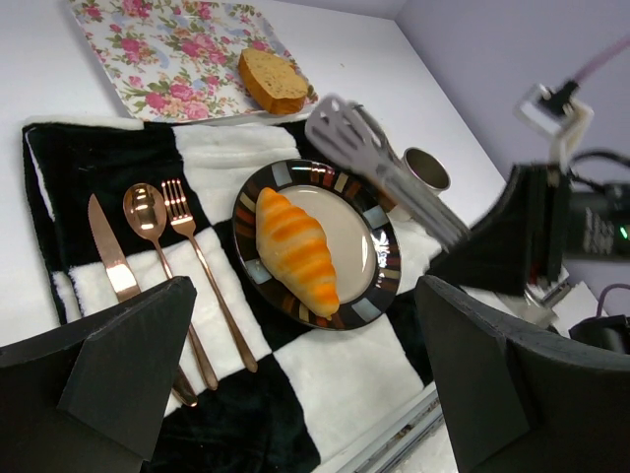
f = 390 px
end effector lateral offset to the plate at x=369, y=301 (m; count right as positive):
0.067
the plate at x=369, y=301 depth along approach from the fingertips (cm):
15.0
